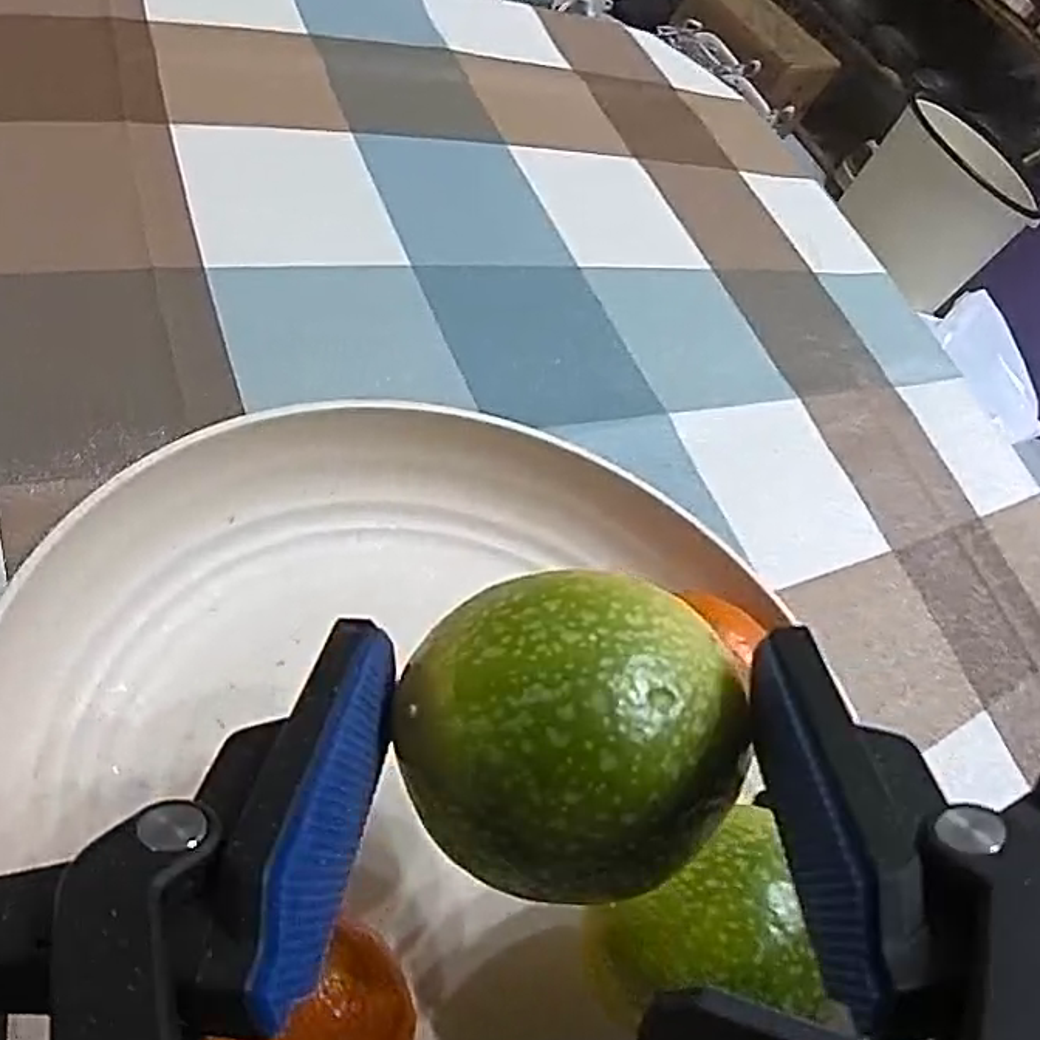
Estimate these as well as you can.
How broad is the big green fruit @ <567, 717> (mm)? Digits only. 44
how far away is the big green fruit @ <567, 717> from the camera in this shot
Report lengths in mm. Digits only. 104
